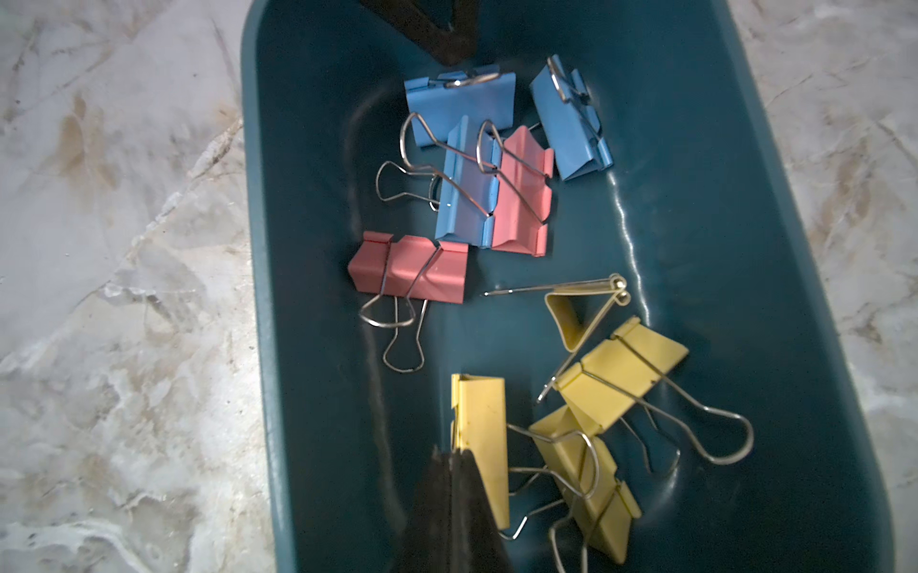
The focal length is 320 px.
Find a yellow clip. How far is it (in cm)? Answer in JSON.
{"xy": [479, 402], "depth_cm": 12.0}
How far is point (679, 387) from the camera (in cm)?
14.4
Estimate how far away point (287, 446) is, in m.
0.09
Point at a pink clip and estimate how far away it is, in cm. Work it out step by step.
Pixel: (441, 285)
Opposite edges: (351, 259), (465, 274)
Size in pixels = sqrt((465 - 351)**2 + (274 - 259)**2) = 115 px
Actual size ~ 5.1 cm
Distance = focal length * actual size / size in pixels = 320 * 5.1 / 115 = 14.2 cm
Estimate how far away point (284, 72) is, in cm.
11.5
